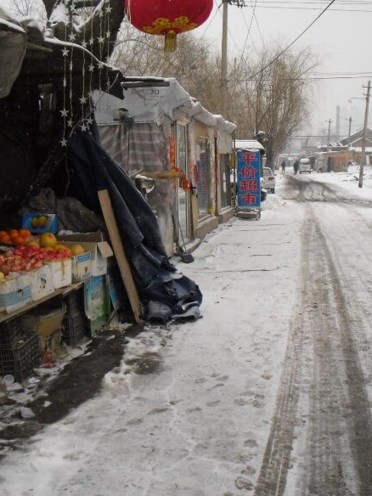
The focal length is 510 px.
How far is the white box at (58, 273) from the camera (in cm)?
557.0
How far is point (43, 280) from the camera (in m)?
5.20
